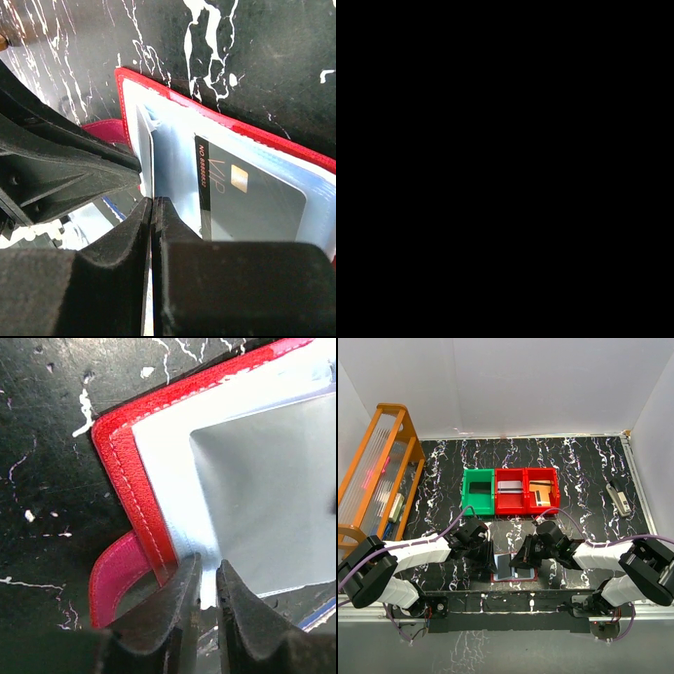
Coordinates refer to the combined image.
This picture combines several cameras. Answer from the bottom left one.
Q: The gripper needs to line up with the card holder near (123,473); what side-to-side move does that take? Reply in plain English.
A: It's 2.4 centimetres to the left.
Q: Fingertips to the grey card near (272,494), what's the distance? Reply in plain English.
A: 3.9 centimetres, roughly.
